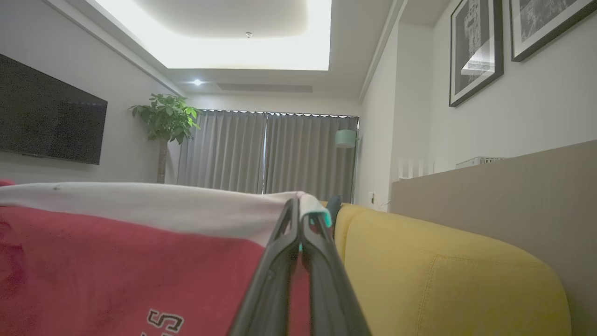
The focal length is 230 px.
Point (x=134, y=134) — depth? about 299.8 cm
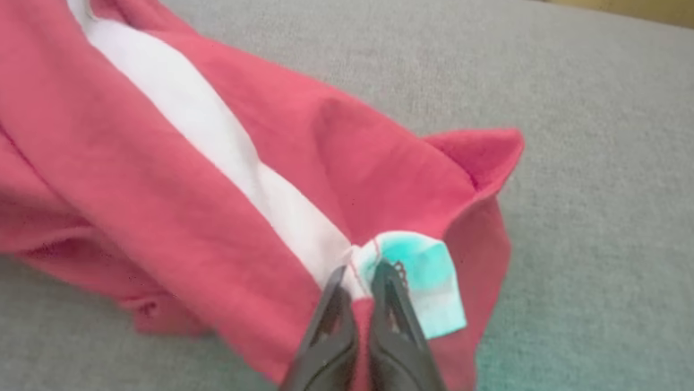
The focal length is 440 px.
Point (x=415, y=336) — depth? about 7.6 cm
